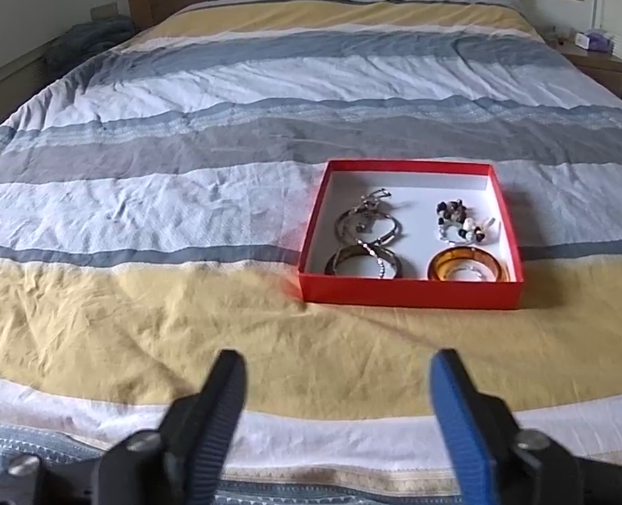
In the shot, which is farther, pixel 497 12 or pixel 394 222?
pixel 497 12

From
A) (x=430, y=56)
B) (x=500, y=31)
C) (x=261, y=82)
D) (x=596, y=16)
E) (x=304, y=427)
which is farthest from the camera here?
(x=596, y=16)

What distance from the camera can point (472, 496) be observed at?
2.79 inches

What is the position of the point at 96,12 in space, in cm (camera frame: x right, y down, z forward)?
(-116.3, -125.5, 181.4)

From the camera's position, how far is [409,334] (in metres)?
0.36

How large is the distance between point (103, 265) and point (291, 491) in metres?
0.34

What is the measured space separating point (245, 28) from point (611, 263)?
141.6cm

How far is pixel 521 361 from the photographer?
320 millimetres

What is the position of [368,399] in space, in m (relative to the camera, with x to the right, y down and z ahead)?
(0.043, 0.113, 0.314)

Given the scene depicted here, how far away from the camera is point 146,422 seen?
0.997 feet

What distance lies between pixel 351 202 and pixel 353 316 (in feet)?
0.61

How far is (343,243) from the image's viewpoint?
46.2 cm

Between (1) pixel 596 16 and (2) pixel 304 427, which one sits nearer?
(2) pixel 304 427

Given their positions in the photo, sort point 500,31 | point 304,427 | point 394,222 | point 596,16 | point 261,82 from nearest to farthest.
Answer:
point 304,427 → point 394,222 → point 261,82 → point 500,31 → point 596,16

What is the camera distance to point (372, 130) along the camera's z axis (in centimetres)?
66.6

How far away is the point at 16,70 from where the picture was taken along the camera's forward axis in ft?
5.07

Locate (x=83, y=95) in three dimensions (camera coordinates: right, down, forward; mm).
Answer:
(-673, -453, 1072)

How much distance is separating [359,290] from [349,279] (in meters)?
0.01

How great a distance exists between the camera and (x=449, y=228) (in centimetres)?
46.7

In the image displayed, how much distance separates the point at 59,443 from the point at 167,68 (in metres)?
1.14

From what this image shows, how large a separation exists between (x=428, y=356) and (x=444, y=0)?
5.140 feet

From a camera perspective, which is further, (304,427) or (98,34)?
(98,34)

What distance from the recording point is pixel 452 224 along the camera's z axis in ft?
1.53
